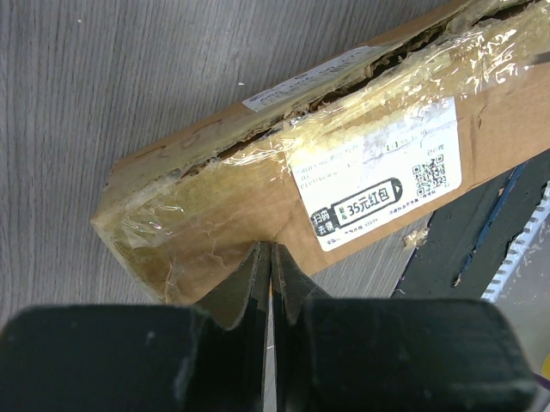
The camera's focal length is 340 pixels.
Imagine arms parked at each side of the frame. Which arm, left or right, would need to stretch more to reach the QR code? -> left
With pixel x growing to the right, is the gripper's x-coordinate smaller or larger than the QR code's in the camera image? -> smaller
